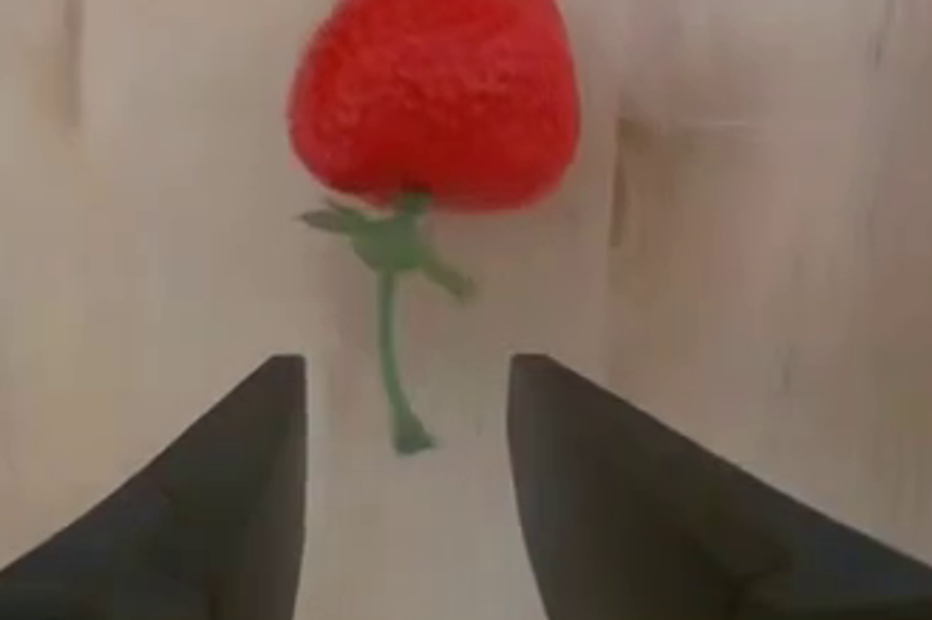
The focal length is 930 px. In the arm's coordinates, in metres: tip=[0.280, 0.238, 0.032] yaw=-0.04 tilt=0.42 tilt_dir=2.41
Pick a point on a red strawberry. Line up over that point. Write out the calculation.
Red strawberry: pixel (437, 80)
Where the gripper would land: (487, 319)
Gap right in the picture ≈ -0.001 m
Gap up in the picture ≈ 0.036 m
Picture right, in the arm's axes = (cos(yaw), sin(yaw)) = (cos(-0.04), sin(-0.04)) = (0.999, -0.040)
Picture up, in the arm's axes = (-sin(yaw), cos(yaw)) = (0.040, 0.999)
Move = gap right × picture right + gap up × picture up = -0.001 × (0.999, -0.040) + 0.036 × (0.040, 0.999) = (0.000, 0.036) m
New position = tip + move = (0.280, 0.238) + (0.000, 0.036) = (0.280, 0.274) m
Distance to move = √(0.000² + 0.036²) = 0.036 m
Lined up before moving (within 0.02 m)? 0.036 ≥ 0.02, so no
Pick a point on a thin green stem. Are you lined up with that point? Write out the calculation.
Thin green stem: pixel (389, 326)
Where the gripper would land: (487, 319)
Gap right in the picture ≈ -0.016 m
Gap up in the picture ≈ -0.003 m
Picture right, in the arm's axes = (cos(yaw), sin(yaw)) = (cos(-0.04), sin(-0.04)) = (0.999, -0.040)
Picture up, in the arm's axes = (-sin(yaw), cos(yaw)) = (0.040, 0.999)
Move = gap right × picture right + gap up × picture up = -0.016 × (0.999, -0.040) + (-0.003) × (0.040, 0.999) = (-0.016, -0.002) m
New position = tip + move = (0.280, 0.238) + (-0.016, -0.002) = (0.264, 0.236) m
Distance to move = √((-0.016)² + (-0.002)²) = 0.016 m
Lined up (within 0.02 m)? 0.016 < 0.02, so yes
